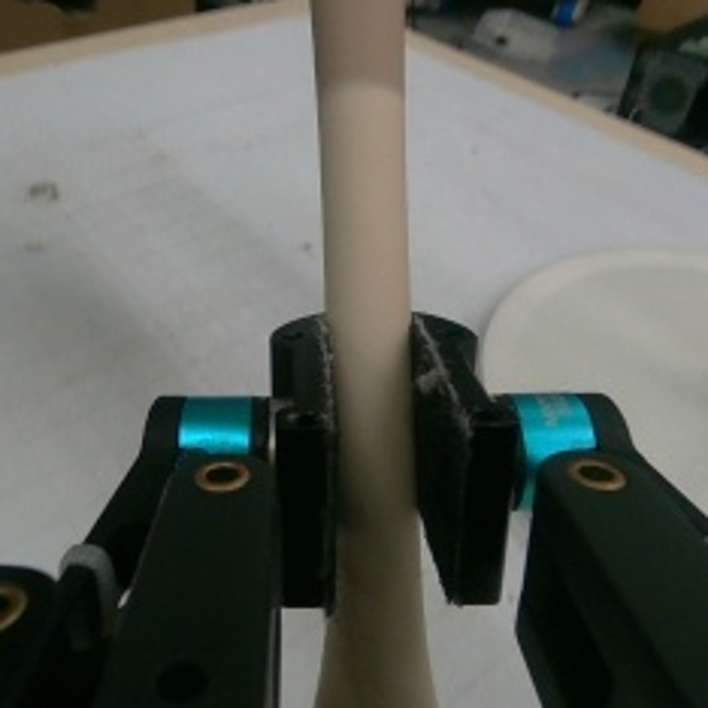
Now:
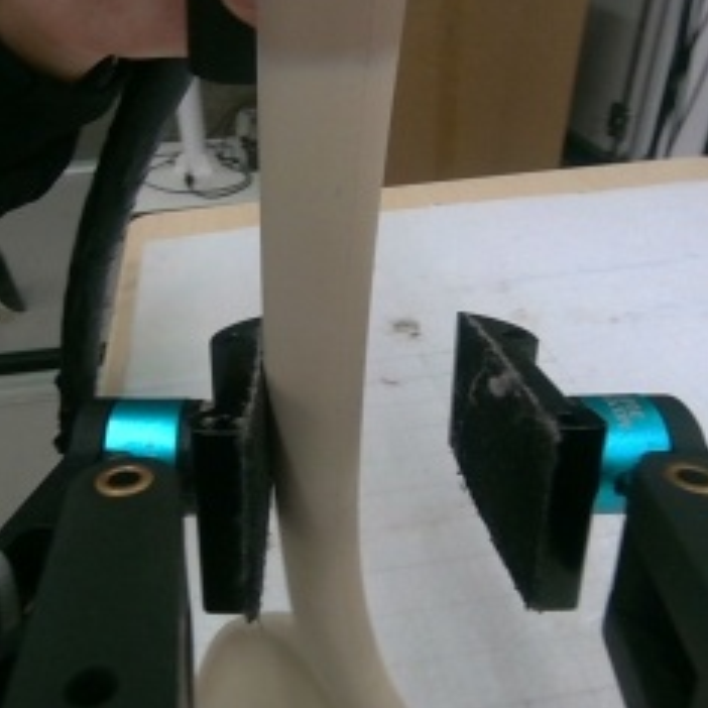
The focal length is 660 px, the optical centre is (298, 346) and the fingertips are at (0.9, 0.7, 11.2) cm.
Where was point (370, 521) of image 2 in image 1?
[44, 383]
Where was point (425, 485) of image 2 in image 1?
[90, 336]
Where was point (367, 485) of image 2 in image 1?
[33, 348]
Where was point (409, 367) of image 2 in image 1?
[55, 229]
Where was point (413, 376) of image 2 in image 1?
[59, 237]
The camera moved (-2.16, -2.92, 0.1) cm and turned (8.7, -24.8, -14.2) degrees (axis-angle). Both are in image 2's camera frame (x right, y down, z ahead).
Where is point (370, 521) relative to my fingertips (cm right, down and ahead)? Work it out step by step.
In image 1: (44, 383)
Lens distortion: small
With the camera's turn undone = (44, 383) rotated by (-8.7, 24.8, 14.2) degrees = (324, 454)
Parallax in y = 454 - 521 = -67 px
Pixels from centre = 454 - 346 = 108 px
Depth = (focal length * move down - pixels from centre * move ahead) / parallax = (660 * (-2.92) - 108 * 0.1) / (-67) = (-1927.2 - 10.8) / (-67) = -1938 / (-67) = 28.9 cm
Right of the camera = (x - centre x) * depth / focal length = (370 - 298) * 28.9 / 660 = 3.2 cm
Down from the camera = (y - centre y) * depth / focal length = (521 - 346) * 28.9 / 660 = 7.7 cm
From the fingertips = (right, down, depth) - fingertips = (3.2, 7.7, 28.9) - (0.9, 0.7, 11.2) = (2.3, 7.0, 17.7) cm
Between the fingers? no
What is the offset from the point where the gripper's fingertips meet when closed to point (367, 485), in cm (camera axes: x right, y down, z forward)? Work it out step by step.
In image 1: (33, 348)
Lens distortion: small
With the camera's turn undone = (33, 348) rotated by (-8.7, 24.8, 14.2) degrees = (324, 419)
Parallax in y = 419 - 485 = -66 px
Pixels from centre = 419 - 346 = 73 px
Depth = (focal length * move down - pixels from centre * move ahead) / parallax = (660 * (-2.92) - 73 * 0.1) / (-66) = (-1927.2 - 7.3) / (-66) = -1934.5 / (-66) = 29.3 cm
Right of the camera = (x - centre x) * depth / focal length = (367 - 298) * 29.3 / 660 = 3.1 cm
Down from the camera = (y - centre y) * depth / focal length = (485 - 346) * 29.3 / 660 = 6.2 cm
From the fingertips = (right, down, depth) - fingertips = (3.1, 6.2, 29.3) - (0.9, 0.7, 11.2) = (2.2, 5.5, 18.1) cm
Between the fingers? no
